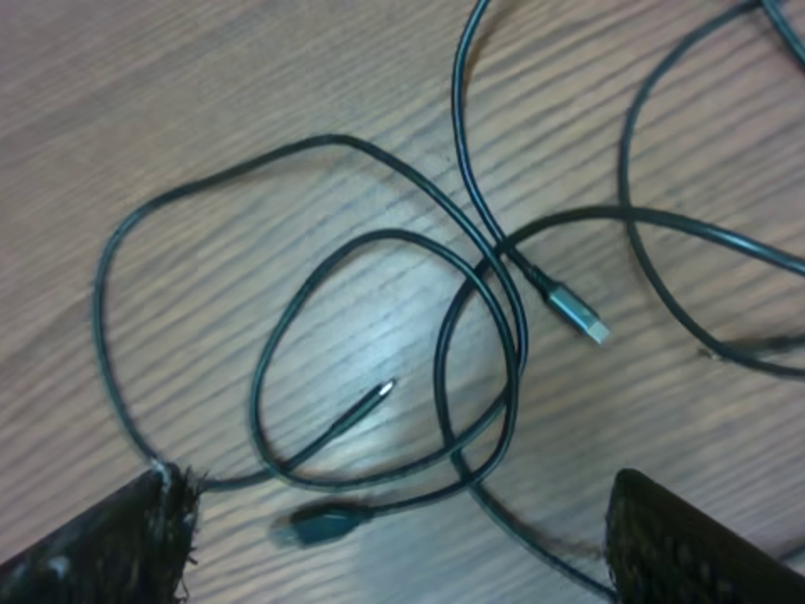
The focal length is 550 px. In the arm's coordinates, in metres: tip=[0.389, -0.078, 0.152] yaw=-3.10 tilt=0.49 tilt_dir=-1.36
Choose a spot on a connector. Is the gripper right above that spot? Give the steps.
Connector: at (321, 522)
Where the gripper would land: (439, 395)
Error right in the picture ≈ -0.052 m
Error up in the picture ≈ -0.058 m
Picture right, in the arm's axes = (cos(yaw), sin(yaw)) = (cos(-3.10), sin(-3.10)) = (-0.999, -0.042)
Picture up, in the arm's axes = (-sin(yaw), cos(yaw)) = (0.042, -0.999)
Move = error right · picture right + error up · picture up = -0.052 · (-0.999, -0.042) + (-0.058) · (0.042, -0.999) = (0.050, 0.060) m
Goal = tip + move = (0.389, -0.078) + (0.050, 0.060) = (0.439, -0.018) m
Distance to move = √(0.050² + 0.060²) = 0.078 m
Lined up (within 0.02 m)? 0.078 ≥ 0.02, so no
